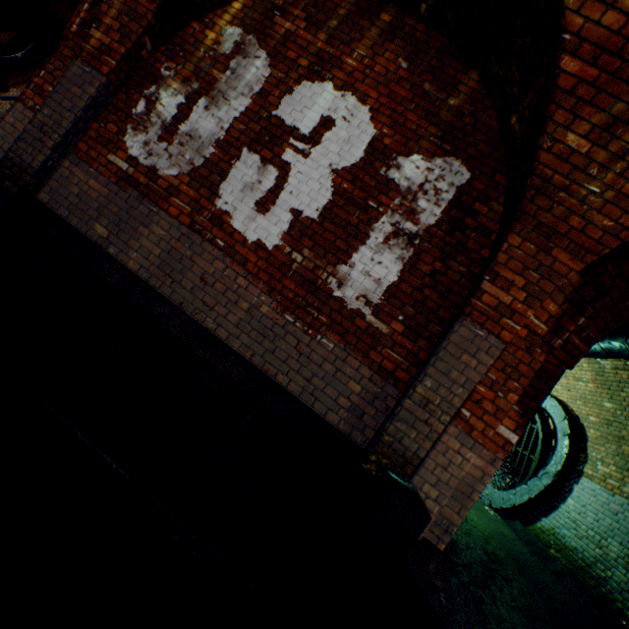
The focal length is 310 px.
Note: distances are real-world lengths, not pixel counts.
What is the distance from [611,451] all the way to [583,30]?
7.56 metres

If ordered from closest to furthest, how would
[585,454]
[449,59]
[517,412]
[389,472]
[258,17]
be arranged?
[389,472] → [517,412] → [449,59] → [258,17] → [585,454]

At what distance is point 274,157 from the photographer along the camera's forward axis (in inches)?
135

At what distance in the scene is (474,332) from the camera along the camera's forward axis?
9.39 feet

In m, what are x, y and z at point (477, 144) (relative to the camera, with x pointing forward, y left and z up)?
(3.25, -1.68, 1.75)

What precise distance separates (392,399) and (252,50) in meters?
4.15

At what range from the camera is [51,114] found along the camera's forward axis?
11.5 ft

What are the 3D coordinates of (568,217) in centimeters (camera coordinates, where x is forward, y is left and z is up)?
(270, -218, 83)

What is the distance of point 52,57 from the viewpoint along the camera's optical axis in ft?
12.7

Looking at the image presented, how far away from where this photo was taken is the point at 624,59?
224 cm

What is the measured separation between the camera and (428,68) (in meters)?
3.39

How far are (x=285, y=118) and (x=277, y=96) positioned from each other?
282mm

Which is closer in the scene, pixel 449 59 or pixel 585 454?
pixel 449 59

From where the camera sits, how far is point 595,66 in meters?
2.32

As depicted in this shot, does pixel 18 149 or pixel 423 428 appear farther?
pixel 18 149

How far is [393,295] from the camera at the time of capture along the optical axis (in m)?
3.16

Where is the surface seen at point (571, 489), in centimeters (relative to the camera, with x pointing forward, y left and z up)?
(673, -550, -375)

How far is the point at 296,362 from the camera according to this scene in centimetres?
318

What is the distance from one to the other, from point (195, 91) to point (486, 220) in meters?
3.51

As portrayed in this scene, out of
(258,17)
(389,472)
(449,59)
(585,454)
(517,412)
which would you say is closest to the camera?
(389,472)

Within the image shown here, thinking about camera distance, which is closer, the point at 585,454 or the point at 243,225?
the point at 243,225

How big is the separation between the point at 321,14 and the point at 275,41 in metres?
0.61

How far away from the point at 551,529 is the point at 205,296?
8.36 meters
